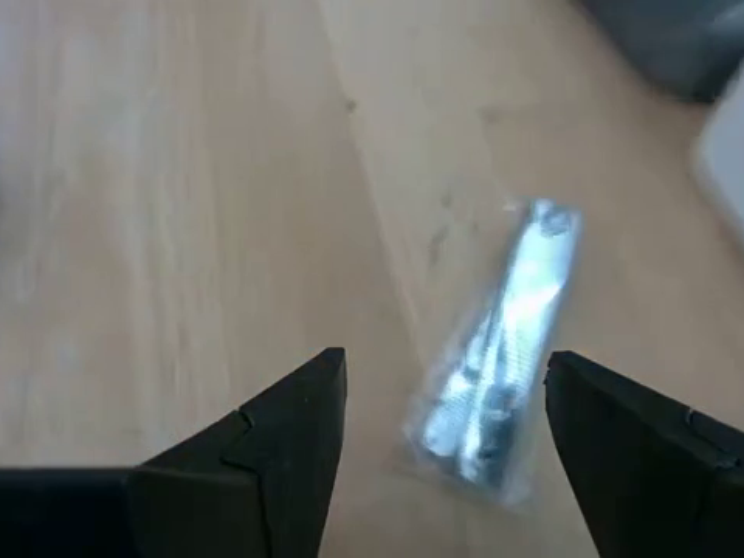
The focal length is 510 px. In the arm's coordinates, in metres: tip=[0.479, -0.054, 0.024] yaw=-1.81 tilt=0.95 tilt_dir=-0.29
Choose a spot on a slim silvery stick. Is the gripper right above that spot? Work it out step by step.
Slim silvery stick: pixel (506, 349)
Spot straight below the gripper: (431, 400)
Offset right in the picture ≈ 0.020 m
Offset up in the picture ≈ 0.014 m
Picture right, in the arm's axes = (cos(yaw), sin(yaw)) = (cos(-1.81), sin(-1.81)) = (-0.237, -0.972)
Picture up, in the arm's axes = (-sin(yaw), cos(yaw)) = (0.972, -0.237)
Move = offset right × picture right + offset up × picture up = 0.020 × (-0.237, -0.972) + 0.014 × (0.972, -0.237) = (0.009, -0.023) m
New position = tip + move = (0.479, -0.054) + (0.009, -0.023) = (0.488, -0.077) m
Distance to move = √(0.009² + (-0.023)²) = 0.025 m
Lined up (within 0.02 m)? 0.025 ≥ 0.02, so no
